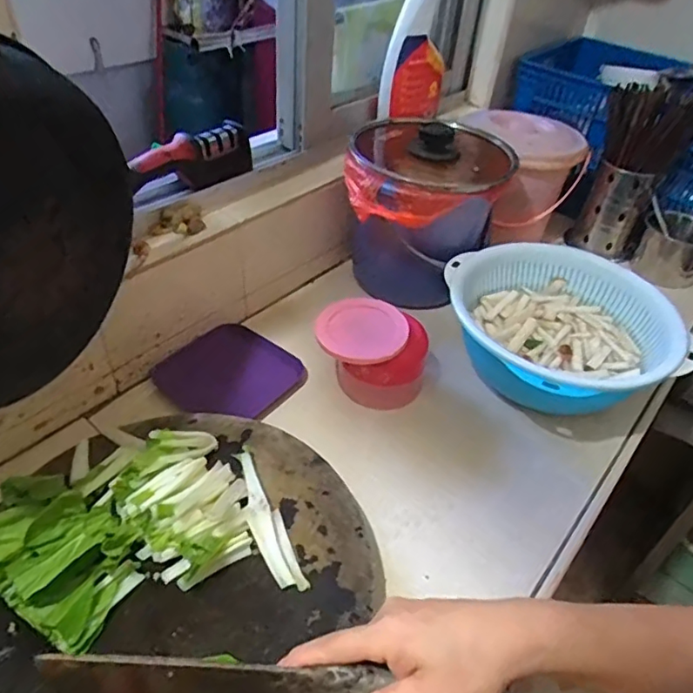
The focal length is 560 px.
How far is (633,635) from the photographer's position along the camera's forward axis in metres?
0.354

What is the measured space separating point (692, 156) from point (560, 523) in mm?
703

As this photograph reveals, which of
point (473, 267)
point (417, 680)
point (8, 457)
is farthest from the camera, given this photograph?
point (473, 267)

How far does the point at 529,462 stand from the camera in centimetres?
62.7

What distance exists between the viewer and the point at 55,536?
463 millimetres

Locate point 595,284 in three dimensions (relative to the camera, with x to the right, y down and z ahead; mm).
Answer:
(337, -84, 761)

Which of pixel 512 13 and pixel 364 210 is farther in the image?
pixel 512 13

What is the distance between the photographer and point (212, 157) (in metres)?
0.684

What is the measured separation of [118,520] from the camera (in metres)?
0.477

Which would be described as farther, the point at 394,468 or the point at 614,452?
the point at 614,452

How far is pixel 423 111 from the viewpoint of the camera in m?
0.875

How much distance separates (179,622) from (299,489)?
0.493 ft

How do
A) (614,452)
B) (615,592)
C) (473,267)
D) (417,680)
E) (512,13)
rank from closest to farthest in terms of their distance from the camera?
(417,680)
(614,452)
(473,267)
(512,13)
(615,592)

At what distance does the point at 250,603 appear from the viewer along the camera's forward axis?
453 mm

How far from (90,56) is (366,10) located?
6.456ft

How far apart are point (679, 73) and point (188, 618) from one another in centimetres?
99.1

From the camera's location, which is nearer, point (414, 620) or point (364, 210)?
point (414, 620)

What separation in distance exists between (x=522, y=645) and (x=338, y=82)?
0.895 m

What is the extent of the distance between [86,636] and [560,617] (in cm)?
33.9

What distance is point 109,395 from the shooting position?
2.135 ft

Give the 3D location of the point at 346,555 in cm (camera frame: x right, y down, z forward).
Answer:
(0.0, 18.3, 49.1)

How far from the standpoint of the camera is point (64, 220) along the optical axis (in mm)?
414

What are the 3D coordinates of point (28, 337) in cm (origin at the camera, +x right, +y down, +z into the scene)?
(-23.5, -0.7, 41.5)
